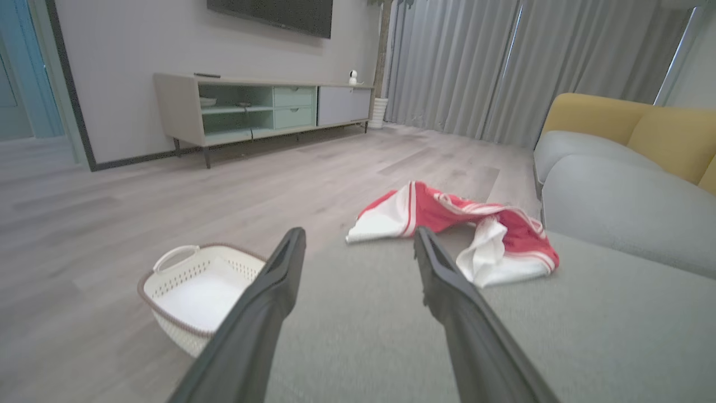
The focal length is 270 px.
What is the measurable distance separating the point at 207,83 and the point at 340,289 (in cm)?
160.7

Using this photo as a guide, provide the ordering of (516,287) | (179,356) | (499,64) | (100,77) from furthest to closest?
(499,64) → (100,77) → (179,356) → (516,287)

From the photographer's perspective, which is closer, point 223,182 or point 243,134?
point 223,182

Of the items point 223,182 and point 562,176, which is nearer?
point 562,176

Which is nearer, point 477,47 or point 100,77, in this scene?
point 100,77

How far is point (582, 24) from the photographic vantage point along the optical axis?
2.71 m

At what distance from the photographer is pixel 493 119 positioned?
11.278ft

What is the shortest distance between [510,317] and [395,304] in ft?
0.41

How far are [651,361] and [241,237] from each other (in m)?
1.09

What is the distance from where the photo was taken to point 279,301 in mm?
77

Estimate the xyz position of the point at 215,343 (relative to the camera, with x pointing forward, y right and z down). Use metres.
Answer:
(0.060, -0.032, 0.029)

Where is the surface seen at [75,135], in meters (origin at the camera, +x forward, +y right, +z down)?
(1.400, -1.529, -0.425)

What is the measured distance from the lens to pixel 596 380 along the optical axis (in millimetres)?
236

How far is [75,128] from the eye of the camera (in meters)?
1.37

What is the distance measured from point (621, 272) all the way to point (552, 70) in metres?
3.58

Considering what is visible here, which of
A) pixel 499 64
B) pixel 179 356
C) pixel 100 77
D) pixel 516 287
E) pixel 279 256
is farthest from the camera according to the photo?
pixel 499 64

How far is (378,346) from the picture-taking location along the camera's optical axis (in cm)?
26.8

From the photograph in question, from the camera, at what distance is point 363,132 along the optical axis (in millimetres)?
3153

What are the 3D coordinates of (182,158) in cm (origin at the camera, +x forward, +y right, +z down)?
(180.1, -117.5, -37.2)

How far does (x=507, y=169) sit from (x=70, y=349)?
2.70m

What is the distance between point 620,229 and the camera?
0.63 m

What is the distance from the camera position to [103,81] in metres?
1.38
